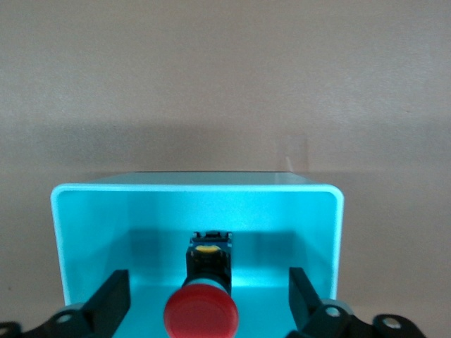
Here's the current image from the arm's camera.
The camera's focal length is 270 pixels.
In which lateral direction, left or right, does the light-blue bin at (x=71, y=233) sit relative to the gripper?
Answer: left
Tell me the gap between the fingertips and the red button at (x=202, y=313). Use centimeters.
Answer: 2.5 centimeters
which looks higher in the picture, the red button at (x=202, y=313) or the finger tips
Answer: the finger tips
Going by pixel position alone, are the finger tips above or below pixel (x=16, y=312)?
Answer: above
